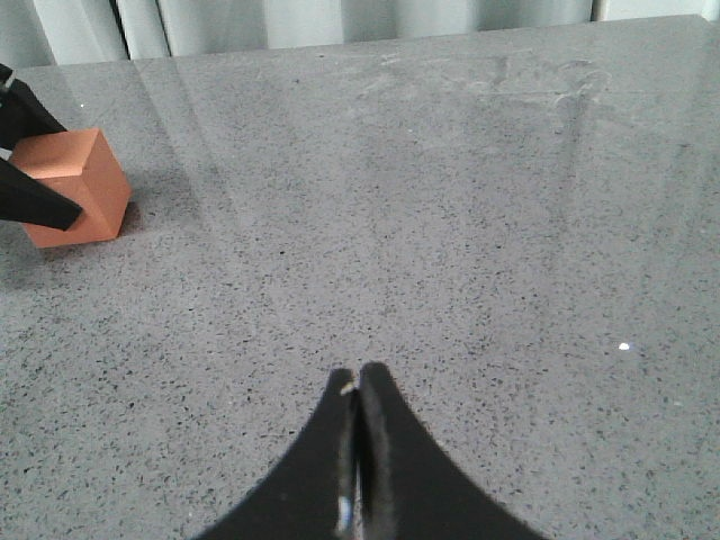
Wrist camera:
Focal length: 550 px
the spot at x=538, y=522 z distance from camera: 9.2 in
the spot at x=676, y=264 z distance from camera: 13.4 in
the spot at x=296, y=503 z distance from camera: 2.7 in
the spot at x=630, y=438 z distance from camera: 10.1 in
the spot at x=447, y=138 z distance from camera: 19.3 in
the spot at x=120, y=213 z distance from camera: 16.8 in
